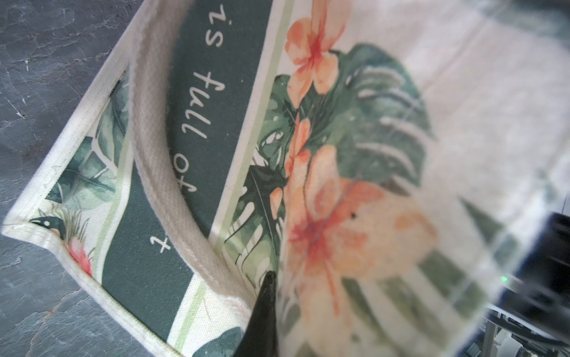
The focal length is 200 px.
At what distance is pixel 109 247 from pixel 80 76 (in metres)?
0.16

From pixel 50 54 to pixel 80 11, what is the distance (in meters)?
0.05

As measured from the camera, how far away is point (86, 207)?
18.8 cm

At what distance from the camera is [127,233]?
6.97 inches

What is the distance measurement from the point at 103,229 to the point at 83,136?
89 millimetres

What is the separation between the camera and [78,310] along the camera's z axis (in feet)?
0.76

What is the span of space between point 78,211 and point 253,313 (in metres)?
0.22

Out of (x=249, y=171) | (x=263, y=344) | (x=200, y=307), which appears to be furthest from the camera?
(x=200, y=307)

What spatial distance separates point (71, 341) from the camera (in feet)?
0.77

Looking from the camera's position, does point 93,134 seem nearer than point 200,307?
No

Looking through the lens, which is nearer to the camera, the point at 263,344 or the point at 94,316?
the point at 263,344

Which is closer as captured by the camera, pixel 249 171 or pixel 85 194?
pixel 249 171

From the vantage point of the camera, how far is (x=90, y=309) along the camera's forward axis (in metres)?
0.24

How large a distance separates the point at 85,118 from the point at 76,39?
0.07 metres

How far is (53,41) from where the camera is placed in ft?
0.61

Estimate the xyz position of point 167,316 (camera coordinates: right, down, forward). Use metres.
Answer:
(-0.100, 0.116, 0.171)

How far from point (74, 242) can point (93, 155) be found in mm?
86

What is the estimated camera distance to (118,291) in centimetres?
19.2

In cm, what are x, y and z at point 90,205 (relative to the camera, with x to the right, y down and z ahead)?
(-18.2, 3.0, 18.7)

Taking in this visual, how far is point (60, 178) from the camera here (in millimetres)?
190

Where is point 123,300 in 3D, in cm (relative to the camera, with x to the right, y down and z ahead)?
(-15.5, 11.6, 19.1)

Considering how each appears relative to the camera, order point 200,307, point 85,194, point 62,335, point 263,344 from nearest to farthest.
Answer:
point 263,344, point 200,307, point 85,194, point 62,335

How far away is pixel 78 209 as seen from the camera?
0.19 m
